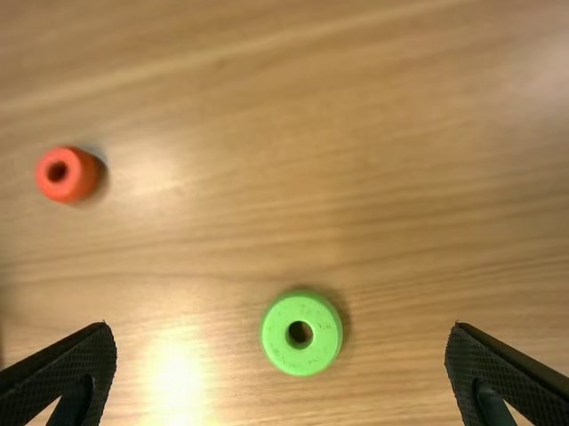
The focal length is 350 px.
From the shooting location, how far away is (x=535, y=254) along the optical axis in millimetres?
222

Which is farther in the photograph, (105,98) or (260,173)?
(105,98)

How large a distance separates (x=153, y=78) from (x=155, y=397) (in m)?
0.242

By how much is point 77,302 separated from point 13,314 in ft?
0.179

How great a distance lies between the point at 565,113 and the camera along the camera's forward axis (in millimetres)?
232

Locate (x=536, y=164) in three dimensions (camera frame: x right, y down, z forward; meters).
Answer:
(0.173, -0.034, 0.230)

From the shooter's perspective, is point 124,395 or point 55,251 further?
point 55,251

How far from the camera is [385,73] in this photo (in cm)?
25.2

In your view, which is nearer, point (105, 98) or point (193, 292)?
point (193, 292)

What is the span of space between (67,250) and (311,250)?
0.188m

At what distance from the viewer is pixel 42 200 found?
10.79 inches

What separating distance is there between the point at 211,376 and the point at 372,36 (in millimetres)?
274

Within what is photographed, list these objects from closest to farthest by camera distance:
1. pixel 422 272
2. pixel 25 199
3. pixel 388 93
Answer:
pixel 422 272 < pixel 388 93 < pixel 25 199

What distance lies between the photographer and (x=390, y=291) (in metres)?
0.230

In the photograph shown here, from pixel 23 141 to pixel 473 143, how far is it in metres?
0.351

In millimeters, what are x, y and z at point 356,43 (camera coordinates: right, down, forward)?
(59, -129, 258)

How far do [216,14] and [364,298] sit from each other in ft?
0.816

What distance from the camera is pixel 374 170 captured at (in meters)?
0.243

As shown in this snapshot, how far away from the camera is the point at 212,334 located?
0.792ft

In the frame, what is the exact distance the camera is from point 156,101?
0.273m

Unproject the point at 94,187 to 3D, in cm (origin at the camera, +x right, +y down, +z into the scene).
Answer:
(-14.4, -2.1, 26.9)

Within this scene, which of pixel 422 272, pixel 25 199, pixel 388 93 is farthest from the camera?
pixel 25 199

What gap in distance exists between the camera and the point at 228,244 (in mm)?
249
